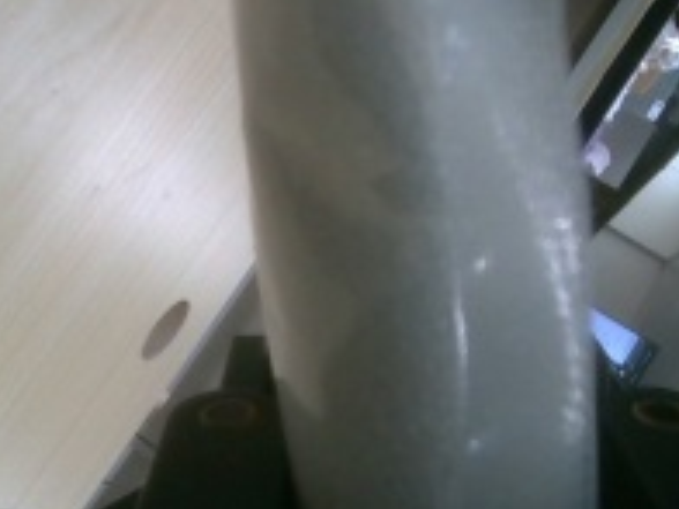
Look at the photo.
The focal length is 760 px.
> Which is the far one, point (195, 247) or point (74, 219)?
point (195, 247)
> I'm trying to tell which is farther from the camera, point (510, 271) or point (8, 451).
point (8, 451)
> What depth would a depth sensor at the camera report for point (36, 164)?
roughly 29.3 cm
